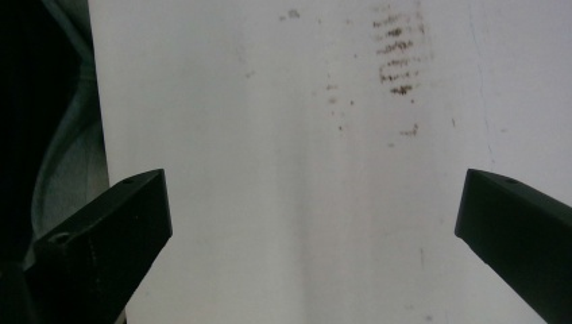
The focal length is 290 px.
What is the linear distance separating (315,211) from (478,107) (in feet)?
0.492

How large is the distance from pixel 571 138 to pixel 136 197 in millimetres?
298

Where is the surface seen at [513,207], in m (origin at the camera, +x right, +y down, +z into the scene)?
(0.059, 0.012, 0.075)

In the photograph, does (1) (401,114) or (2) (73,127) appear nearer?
(1) (401,114)

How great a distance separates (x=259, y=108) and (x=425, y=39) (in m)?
0.140

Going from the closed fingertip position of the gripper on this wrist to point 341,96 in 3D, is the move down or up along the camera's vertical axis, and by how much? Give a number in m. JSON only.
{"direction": "up", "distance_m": 0.057}

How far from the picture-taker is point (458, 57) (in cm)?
22.6

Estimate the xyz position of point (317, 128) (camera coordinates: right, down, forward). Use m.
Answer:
(0.025, -0.025, 0.228)

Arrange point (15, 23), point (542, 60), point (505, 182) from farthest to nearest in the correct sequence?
1. point (15, 23)
2. point (542, 60)
3. point (505, 182)

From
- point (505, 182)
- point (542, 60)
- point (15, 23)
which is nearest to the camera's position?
point (505, 182)

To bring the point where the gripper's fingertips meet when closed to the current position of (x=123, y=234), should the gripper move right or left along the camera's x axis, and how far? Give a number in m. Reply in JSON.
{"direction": "left", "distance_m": 0.048}

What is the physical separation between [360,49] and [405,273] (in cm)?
17.8

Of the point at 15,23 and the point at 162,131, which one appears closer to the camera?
the point at 162,131

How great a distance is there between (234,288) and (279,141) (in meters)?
0.121

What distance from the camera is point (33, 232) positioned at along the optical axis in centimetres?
31.2

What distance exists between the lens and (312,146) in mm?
228

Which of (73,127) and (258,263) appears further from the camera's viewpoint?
(73,127)

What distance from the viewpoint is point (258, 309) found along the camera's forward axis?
229 mm

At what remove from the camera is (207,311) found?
230mm

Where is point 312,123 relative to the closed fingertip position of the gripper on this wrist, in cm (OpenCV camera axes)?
(1.2, -3.6, 11.6)

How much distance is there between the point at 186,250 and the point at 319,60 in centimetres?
18.2

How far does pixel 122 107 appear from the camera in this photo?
0.760ft

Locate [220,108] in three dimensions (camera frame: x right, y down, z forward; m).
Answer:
(-0.051, -0.042, 0.230)

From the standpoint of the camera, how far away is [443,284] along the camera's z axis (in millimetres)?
226

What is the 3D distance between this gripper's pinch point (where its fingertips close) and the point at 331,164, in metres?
0.119

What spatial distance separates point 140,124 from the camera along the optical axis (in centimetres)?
23.1

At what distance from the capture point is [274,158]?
0.751ft
